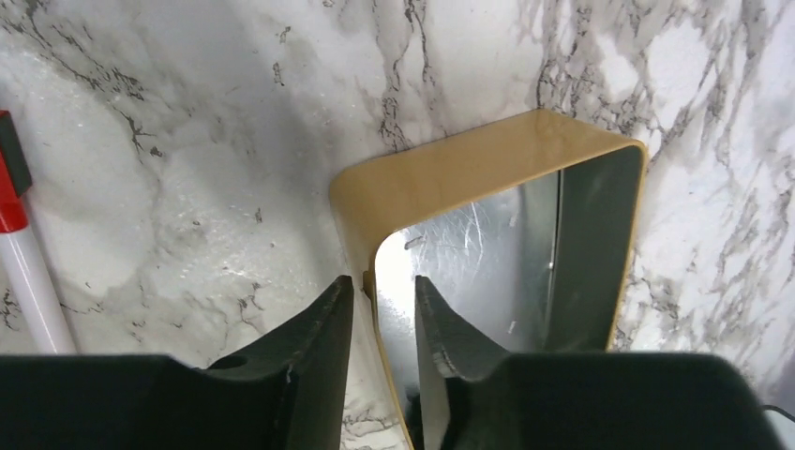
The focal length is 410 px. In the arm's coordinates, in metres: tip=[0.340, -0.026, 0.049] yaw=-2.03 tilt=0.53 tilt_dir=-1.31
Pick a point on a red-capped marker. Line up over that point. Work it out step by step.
Red-capped marker: pixel (21, 252)
Spot straight below the gripper: (359, 248)
Offset right in the picture ≈ -0.107 m
Offset up in the picture ≈ 0.022 m
Picture right, in the arm's axes = (cos(yaw), sin(yaw)) = (cos(-2.03), sin(-2.03)) = (-0.443, -0.896)
Picture up, in the arm's axes = (-sin(yaw), cos(yaw)) = (0.896, -0.443)
Move = offset right * picture right + offset up * picture up = -0.107 * (-0.443, -0.896) + 0.022 * (0.896, -0.443) = (0.067, 0.086) m
New position = tip + move = (0.340, -0.026) + (0.067, 0.086) = (0.407, 0.060) m
Length of the move = sqrt(0.067^2 + 0.086^2) = 0.109 m
Lined up before moving (within 0.02 m)? 0.109 >= 0.02, so no
